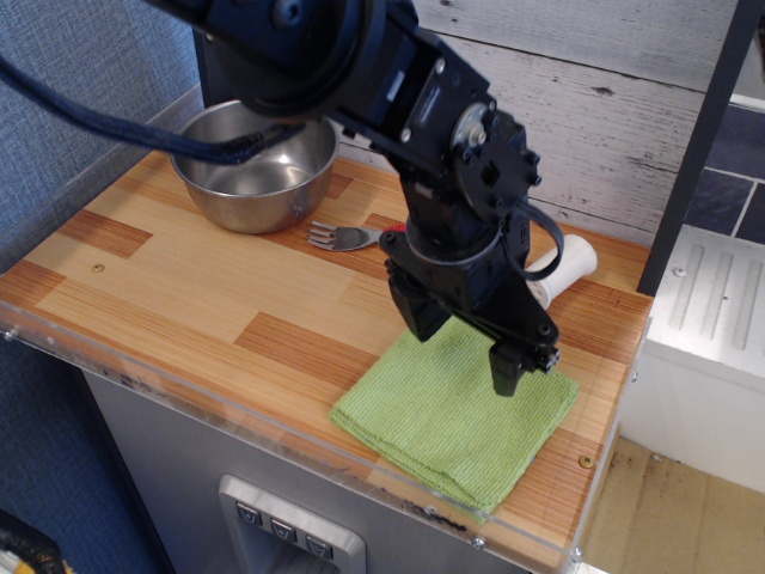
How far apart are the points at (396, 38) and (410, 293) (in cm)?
17.5
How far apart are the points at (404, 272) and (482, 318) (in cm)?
5.6
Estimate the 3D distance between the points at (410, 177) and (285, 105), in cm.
9.7
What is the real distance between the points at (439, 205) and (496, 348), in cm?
9.3
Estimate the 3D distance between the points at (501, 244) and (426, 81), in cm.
11.5
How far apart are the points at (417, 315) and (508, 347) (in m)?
0.063
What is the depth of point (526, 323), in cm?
32.0
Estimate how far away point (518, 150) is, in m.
0.282
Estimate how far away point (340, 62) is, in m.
0.177
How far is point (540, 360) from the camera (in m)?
0.329
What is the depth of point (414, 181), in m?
0.273
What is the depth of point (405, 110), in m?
0.217
